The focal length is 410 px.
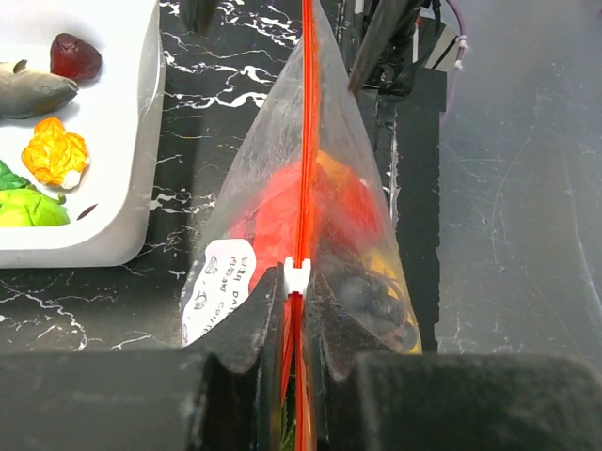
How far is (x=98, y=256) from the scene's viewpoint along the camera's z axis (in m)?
0.35

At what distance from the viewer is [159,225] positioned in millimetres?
417

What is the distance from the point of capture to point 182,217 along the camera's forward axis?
1.385 feet

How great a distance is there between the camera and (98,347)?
369 mm

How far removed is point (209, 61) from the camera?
19.64 inches

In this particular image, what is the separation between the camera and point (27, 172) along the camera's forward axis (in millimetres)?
419

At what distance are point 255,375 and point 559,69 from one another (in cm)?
64.6

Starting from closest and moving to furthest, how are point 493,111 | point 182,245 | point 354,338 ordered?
point 354,338 < point 182,245 < point 493,111

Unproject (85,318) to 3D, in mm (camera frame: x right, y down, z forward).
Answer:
(-202, 88, 377)

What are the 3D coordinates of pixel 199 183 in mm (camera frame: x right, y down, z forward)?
(-109, -45, 438)

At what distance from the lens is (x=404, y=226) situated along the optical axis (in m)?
0.44

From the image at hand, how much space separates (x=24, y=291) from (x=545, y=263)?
53.3 cm

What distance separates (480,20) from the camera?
0.57 metres

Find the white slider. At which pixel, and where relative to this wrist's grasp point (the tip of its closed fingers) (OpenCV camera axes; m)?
[296,275], offset (0.000, -0.003, -0.010)

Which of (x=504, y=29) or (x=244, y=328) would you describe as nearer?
(x=244, y=328)

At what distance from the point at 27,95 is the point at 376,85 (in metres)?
0.39

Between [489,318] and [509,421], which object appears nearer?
[509,421]

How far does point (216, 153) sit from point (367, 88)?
0.20 meters
